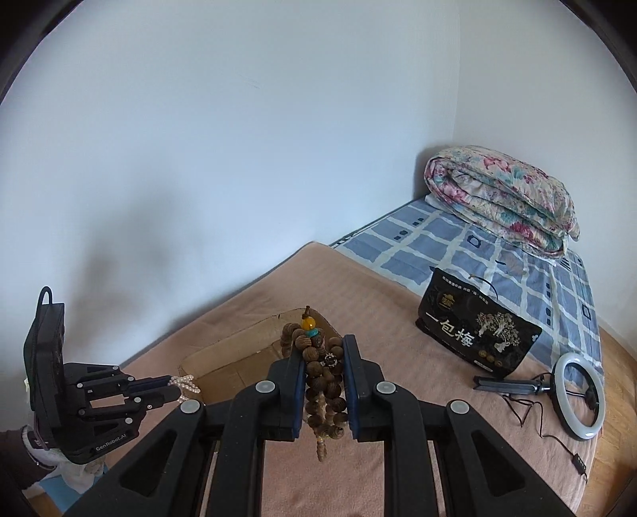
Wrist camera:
**Estimate depth: the point at x=228, y=352. Tell me briefly.**
It's 38.9 cm away.

**Not the pixel distance, the real one: how far is the point at x=202, y=154 from the point at x=225, y=339? Tell me briefly.**
Estimated: 32.2 cm.

**What depth does the camera see the point at x=118, y=300 at? Tell me briefly.**
Somewhere near 34.2 cm.

**How much farther away does the point at x=267, y=224 sit than the point at x=225, y=339? Tell me briefly.**
About 16.6 cm.

**Compute the depth of the point at x=202, y=154 in camera coordinates. Tell me briefly.**
About 35.1 cm from the camera.

**Distance between the point at x=129, y=340 and the point at x=269, y=297 please
Tell me briefly.**
~33.7 cm

**Give the 3D distance separating the point at x=118, y=300 and the point at x=267, y=224. Tell me briefly.**
Around 36.5 cm, point to point.

**Guess how far the point at x=269, y=297 is from the lens. Tell me briefly.**
53.9 cm from the camera.

